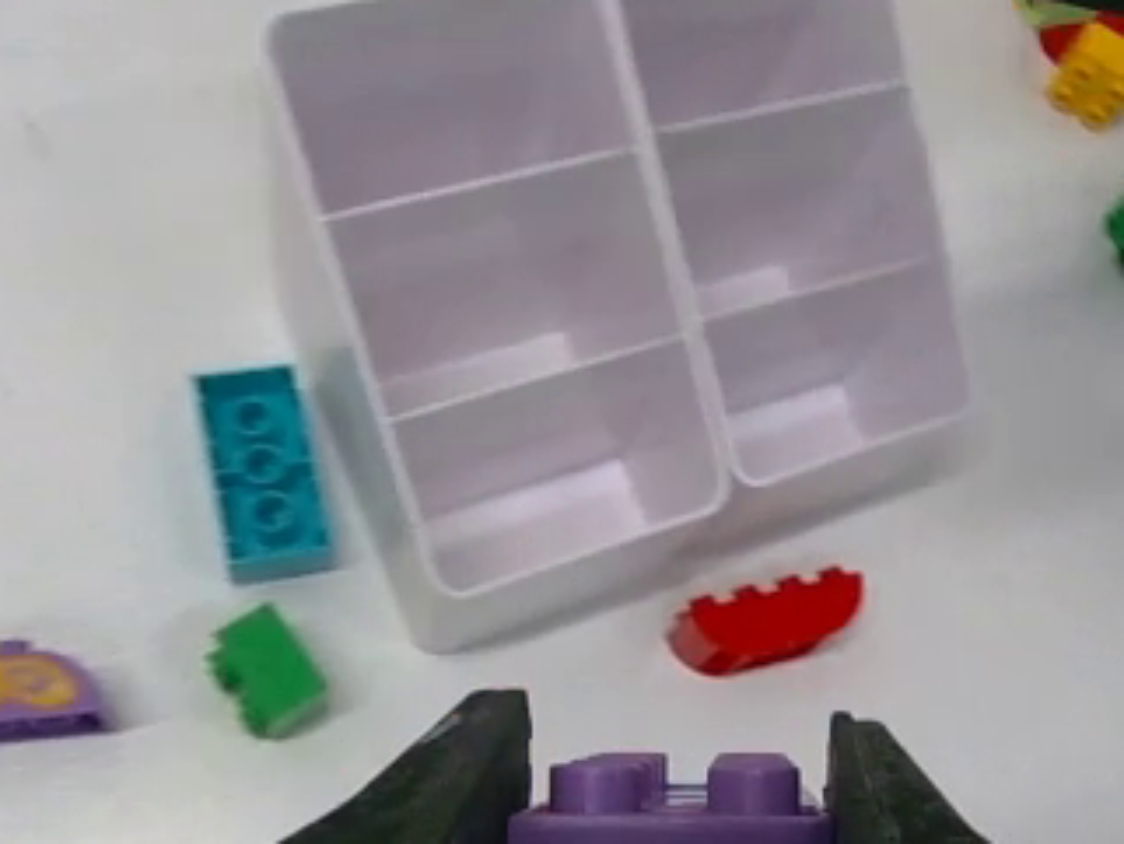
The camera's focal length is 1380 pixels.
> The small green brick located at [260, 660] is the destination. Which way should the red lego located at [758, 625] be pushed: left or right?
left
> Can you confirm whether the small green brick located at [260, 660] is narrower than 4 cm? Answer yes or no.
yes
